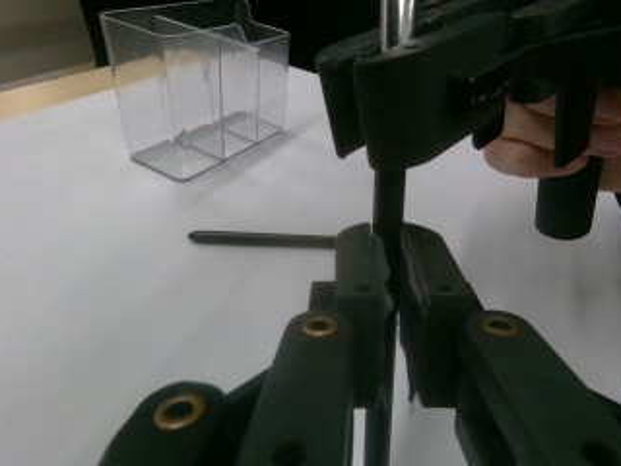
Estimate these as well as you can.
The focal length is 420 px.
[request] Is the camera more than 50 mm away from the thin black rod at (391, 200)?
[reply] Yes
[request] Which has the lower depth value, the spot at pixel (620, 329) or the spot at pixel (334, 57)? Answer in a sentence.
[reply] Of the two, the spot at pixel (620, 329) and the spot at pixel (334, 57), the one nearest the camera is the spot at pixel (334, 57).
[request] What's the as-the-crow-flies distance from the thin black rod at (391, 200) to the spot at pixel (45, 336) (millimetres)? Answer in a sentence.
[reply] The direct distance between the thin black rod at (391, 200) and the spot at pixel (45, 336) works out to 186 mm.
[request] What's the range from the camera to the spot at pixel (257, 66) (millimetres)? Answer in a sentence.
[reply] Relative to the camera, the spot at pixel (257, 66) sits at a depth of 322 mm.
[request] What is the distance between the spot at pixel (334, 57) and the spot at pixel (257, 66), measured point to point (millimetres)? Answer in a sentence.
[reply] Going straight from the spot at pixel (334, 57) to the spot at pixel (257, 66) covers 253 mm.
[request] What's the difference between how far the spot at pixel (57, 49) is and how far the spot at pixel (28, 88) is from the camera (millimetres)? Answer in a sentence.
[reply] Depth-wise, the spot at pixel (57, 49) exceeds the spot at pixel (28, 88) by 981 mm.
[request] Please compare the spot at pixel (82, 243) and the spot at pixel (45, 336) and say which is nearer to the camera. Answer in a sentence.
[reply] The spot at pixel (82, 243) and the spot at pixel (45, 336) differ in depth, and the closer of them is the spot at pixel (45, 336).
